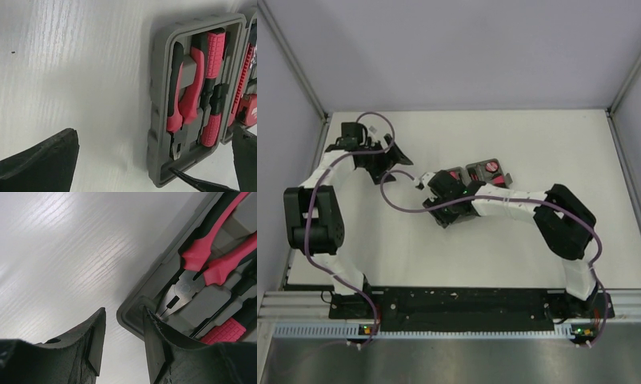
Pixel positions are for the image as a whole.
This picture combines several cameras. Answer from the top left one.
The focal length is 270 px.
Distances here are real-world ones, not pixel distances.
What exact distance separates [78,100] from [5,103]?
54 mm

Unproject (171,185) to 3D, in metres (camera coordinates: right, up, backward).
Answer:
(0.061, -0.126, -0.392)

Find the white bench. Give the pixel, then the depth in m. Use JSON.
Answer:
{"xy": [29, 37], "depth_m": 0.186}

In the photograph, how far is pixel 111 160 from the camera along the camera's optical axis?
289mm

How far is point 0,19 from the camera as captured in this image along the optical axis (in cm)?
17.1

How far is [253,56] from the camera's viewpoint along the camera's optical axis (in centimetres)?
33.8

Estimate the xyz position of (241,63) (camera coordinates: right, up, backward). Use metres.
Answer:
(0.134, 0.039, -0.320)

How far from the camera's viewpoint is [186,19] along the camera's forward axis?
0.857ft

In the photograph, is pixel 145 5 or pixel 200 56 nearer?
pixel 145 5

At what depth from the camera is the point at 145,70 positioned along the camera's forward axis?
0.259m

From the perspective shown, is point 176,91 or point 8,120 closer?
point 8,120

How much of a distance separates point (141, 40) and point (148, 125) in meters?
0.100

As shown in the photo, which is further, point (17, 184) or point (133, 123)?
point (133, 123)

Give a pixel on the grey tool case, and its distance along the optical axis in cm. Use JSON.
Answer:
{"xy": [160, 72], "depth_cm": 24.2}

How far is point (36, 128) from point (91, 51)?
0.235 feet

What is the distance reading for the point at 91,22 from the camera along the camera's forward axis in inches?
8.11

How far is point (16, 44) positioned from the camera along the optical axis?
0.183 m

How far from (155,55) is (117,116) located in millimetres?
68

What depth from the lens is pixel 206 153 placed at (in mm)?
364
